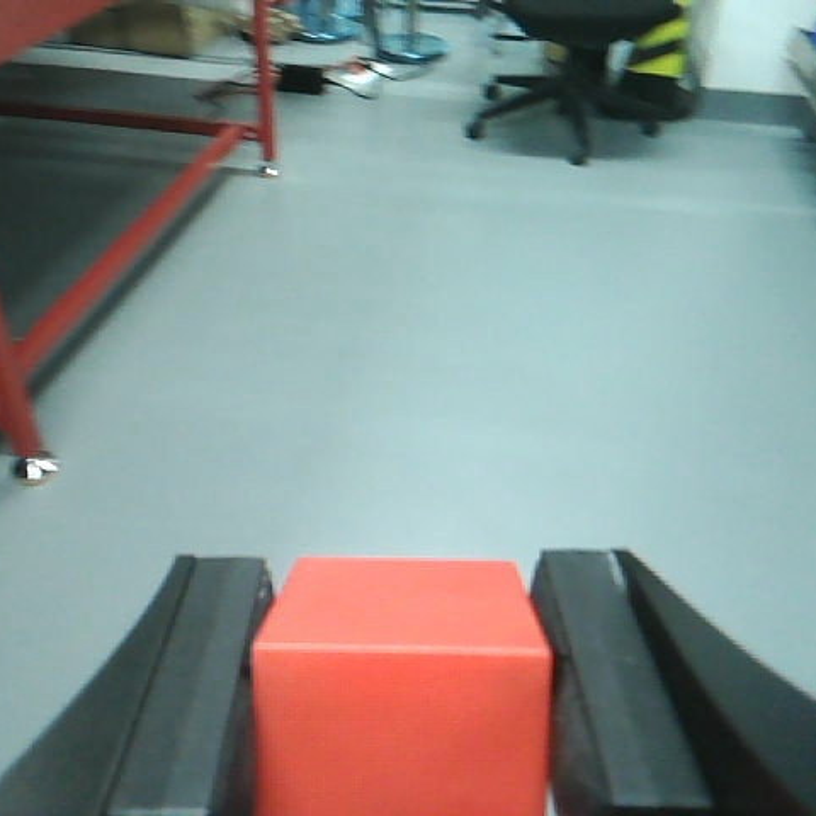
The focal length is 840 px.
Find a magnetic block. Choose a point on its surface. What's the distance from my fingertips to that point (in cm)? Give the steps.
Where the fingertips would meet: at (393, 587), depth ≈ 12.0 cm
Magnetic block: at (403, 689), depth ≈ 9.6 cm
Forward = object depth - fingertip depth = 9.6 - 12.0 = -2.4 cm
Right of the fingertips ≈ 0.1 cm
Down from the fingertips ≈ 0.5 cm
Distance = √(forward² + right² + down²) = √((-2.4)² + 0.1² + 0.5²) = 2.5 cm
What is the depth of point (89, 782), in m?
0.072
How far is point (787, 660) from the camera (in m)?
1.225
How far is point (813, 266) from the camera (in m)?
2.167
